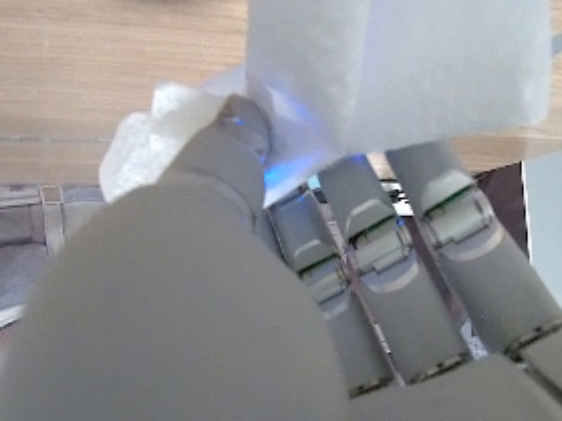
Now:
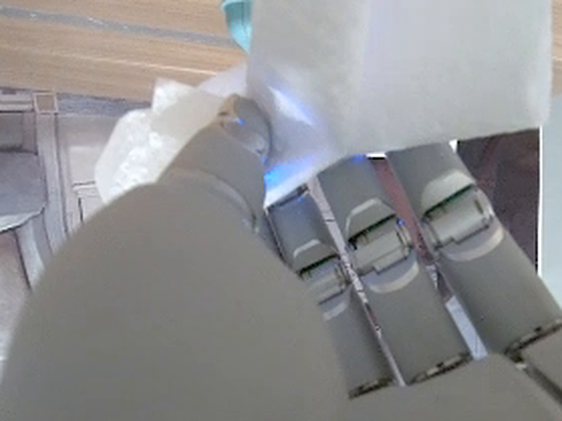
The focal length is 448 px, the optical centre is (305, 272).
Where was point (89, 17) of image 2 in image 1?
[99, 137]
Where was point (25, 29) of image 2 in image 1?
[38, 148]
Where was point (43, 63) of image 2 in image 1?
[52, 167]
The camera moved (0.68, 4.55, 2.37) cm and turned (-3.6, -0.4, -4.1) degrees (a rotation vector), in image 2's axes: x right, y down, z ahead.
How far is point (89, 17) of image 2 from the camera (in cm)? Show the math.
Match in image 1: (99, 137)
Lens distortion: small, but non-square pixels can throw off triangulation
Depth by eye ≈ 37.3 cm
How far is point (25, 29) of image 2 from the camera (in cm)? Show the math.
Match in image 1: (38, 148)
Lens distortion: small, but non-square pixels can throw off triangulation
Depth by eye ≈ 40.1 cm
